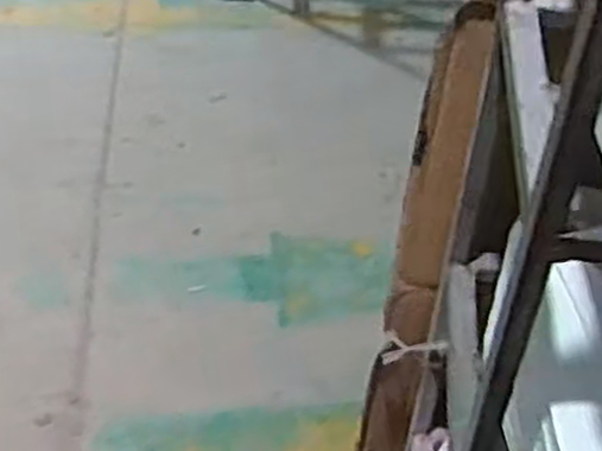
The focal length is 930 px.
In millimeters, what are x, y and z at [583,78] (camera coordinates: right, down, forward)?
(104, -54, 338)

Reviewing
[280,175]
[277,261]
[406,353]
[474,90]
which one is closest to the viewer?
[474,90]

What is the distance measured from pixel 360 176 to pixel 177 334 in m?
0.529

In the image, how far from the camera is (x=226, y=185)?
189.6cm

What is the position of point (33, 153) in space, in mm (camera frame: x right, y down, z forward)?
(-556, -148, 2019)

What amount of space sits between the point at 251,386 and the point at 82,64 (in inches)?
45.84

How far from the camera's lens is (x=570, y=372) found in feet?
1.607

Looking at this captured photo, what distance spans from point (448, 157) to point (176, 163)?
1.369 metres

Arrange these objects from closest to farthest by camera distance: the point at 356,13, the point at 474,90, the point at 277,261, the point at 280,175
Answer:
1. the point at 474,90
2. the point at 277,261
3. the point at 280,175
4. the point at 356,13

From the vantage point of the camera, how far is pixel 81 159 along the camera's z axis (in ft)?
6.589

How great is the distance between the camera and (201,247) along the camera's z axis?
1768 mm

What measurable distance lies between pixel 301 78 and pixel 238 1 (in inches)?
24.74

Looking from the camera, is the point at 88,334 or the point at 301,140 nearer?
the point at 88,334

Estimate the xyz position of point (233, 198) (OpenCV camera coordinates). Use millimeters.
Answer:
(-131, -51, 1868)

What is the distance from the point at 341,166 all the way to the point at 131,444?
2.509 ft

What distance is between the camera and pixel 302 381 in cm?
150.0

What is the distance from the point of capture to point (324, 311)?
1.622 metres

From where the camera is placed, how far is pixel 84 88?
2.241m

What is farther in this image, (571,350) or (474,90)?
(474,90)

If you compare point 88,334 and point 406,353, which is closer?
point 406,353

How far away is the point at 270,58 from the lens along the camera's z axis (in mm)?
2374

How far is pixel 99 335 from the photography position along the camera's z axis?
1.503m

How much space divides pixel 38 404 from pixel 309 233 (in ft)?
1.930
